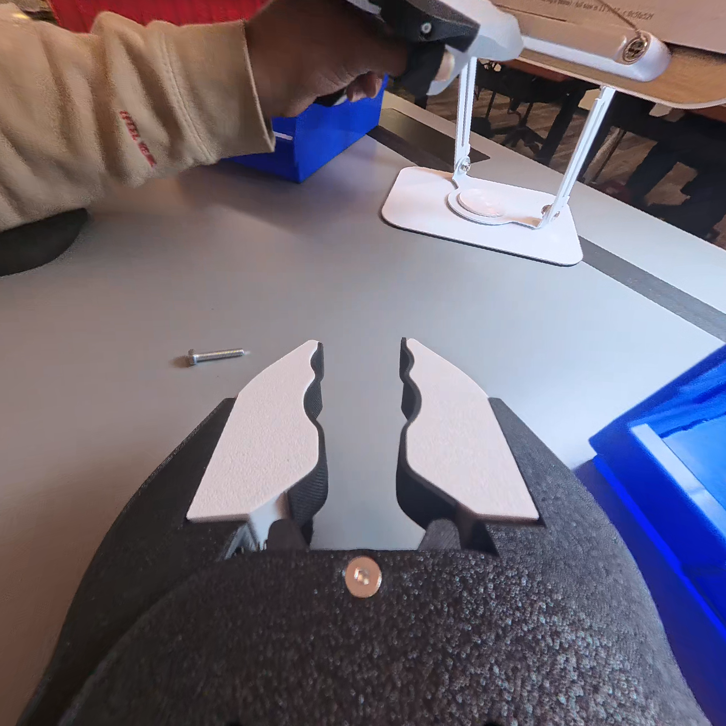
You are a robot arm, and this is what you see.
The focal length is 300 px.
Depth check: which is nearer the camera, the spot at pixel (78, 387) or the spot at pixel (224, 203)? spot at pixel (78, 387)
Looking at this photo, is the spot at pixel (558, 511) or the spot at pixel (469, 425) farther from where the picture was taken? spot at pixel (469, 425)
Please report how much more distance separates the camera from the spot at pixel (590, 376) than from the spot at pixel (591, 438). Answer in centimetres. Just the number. 6.5
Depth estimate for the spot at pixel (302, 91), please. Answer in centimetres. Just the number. 23.0
